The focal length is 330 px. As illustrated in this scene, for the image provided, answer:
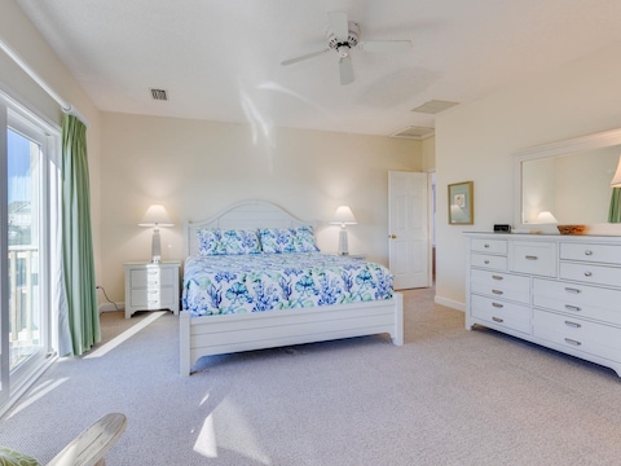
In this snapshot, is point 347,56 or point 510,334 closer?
point 347,56

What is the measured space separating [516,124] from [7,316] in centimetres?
472

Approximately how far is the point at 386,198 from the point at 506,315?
113 inches

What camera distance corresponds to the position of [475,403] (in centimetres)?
215

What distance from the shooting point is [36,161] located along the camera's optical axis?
2625 millimetres

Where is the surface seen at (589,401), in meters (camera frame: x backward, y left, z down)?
(-2.21, -1.72, 1.04)

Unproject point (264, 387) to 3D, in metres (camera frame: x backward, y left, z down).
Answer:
(-2.31, 0.32, 1.06)

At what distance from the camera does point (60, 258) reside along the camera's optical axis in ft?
8.77

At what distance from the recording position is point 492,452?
1.71 m

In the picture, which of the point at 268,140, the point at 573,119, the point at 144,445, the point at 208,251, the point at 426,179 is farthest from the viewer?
the point at 426,179

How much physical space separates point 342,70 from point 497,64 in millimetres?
1631

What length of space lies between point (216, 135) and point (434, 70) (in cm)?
291

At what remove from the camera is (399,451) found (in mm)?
1694

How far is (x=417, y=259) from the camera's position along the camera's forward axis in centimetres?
583

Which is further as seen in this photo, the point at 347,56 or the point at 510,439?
the point at 347,56

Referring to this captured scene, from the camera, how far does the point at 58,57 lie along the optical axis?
2778 mm

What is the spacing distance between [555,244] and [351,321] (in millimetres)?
1795

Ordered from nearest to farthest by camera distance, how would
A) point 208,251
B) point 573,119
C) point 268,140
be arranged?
point 573,119 < point 208,251 < point 268,140

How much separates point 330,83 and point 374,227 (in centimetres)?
275

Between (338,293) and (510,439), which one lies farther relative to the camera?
(338,293)

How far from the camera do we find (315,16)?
234cm

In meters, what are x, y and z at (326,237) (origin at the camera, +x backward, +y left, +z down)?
(-5.33, -0.24, 0.07)

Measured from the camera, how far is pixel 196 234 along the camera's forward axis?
4536 mm
